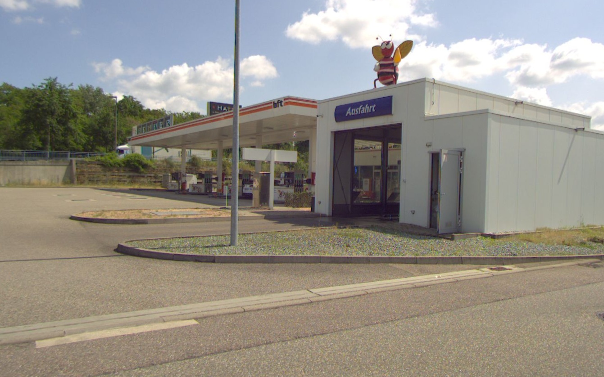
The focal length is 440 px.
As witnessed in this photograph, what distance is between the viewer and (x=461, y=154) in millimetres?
12626

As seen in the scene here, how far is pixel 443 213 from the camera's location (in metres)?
12.4

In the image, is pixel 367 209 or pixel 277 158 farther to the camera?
pixel 367 209

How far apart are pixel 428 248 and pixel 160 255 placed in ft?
18.2

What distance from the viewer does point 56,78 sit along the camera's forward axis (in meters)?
48.0

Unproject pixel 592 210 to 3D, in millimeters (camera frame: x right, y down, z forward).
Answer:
(10348, 764, 16263)

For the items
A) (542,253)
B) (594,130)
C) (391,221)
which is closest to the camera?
(542,253)

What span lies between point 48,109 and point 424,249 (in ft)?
159

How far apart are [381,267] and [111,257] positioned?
4858 millimetres

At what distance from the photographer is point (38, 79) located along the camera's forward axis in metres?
47.3

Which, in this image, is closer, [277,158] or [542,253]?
[542,253]

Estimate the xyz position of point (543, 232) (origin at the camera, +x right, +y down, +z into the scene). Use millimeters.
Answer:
(6559, 1161, 12338)

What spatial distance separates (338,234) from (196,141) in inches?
1485

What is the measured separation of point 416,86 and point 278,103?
9.94m

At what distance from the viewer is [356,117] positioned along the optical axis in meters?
16.1

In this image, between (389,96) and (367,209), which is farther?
(367,209)

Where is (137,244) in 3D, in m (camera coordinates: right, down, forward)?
(-3.22, 1.05, 8.53)

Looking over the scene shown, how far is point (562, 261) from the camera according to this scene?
31.3ft

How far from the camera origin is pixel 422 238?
1067 cm

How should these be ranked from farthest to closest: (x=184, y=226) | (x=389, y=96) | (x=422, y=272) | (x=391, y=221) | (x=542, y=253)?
(x=389, y=96)
(x=391, y=221)
(x=184, y=226)
(x=542, y=253)
(x=422, y=272)

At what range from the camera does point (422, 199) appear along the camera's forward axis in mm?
13709

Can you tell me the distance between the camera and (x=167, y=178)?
5222 cm

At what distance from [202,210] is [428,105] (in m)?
8.17
